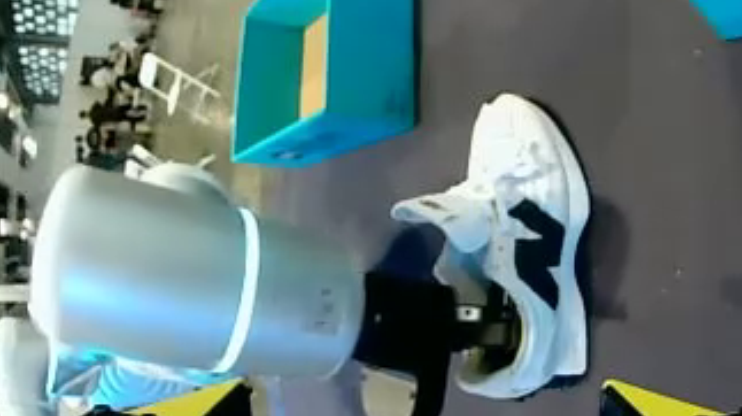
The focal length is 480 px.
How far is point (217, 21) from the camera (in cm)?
438.0
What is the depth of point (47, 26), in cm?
547.3
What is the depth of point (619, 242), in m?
0.414
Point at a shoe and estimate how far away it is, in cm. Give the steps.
Location: (515, 221)
Edges: (471, 151), (559, 376)
Span in the image = sqrt((559 - 471)^2 + (376 - 151)^2) = 242 px
Real span: about 22.4 cm
Depth = focal length * real span / span in the image = 480 * 22.4 / 242 = 44.4 cm
